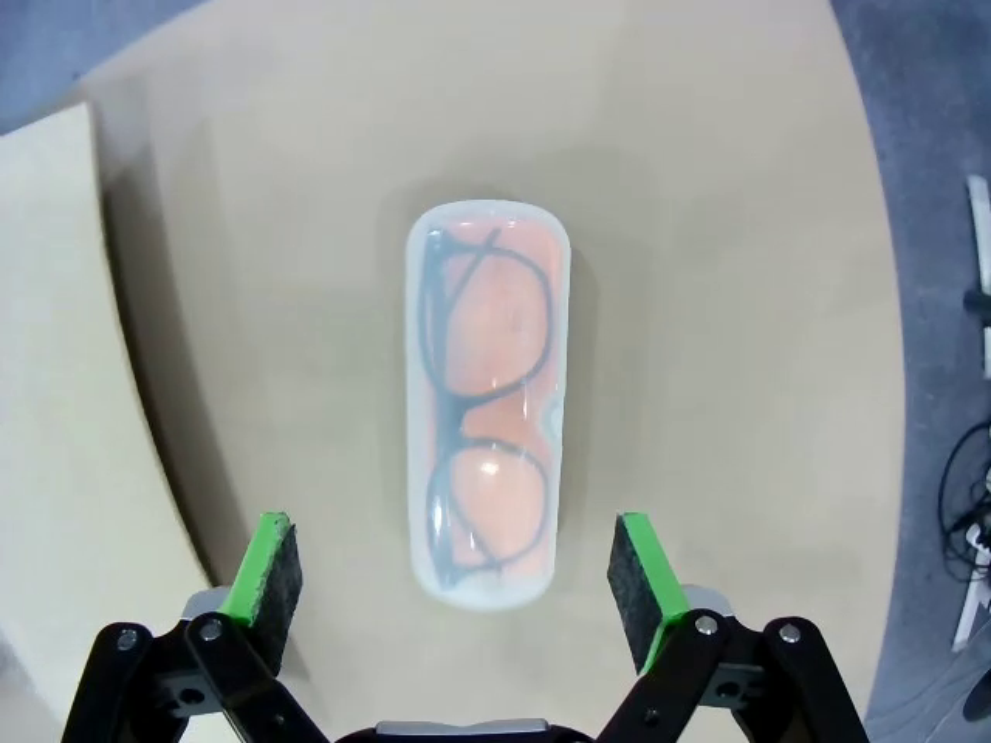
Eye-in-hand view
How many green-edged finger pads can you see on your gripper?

There are two green-edged finger pads.

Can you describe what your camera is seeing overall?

I'm looking down at a beige surface with a translucent glasses case in the middle, its inside pinkish and a pair of dark-framed glasses showing through. My black gripper fingers reach in from the bottom, and a pale curved panel is at the left. Beyond the surface is a bluish-grey floor, with some cables and white pieces at the right.

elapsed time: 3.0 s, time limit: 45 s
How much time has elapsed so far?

So far, 3.0 seconds have elapsed.

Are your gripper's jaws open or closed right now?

They are open, with a wide gap between them.

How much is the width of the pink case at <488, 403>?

2.7 in.

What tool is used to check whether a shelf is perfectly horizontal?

A spirit level

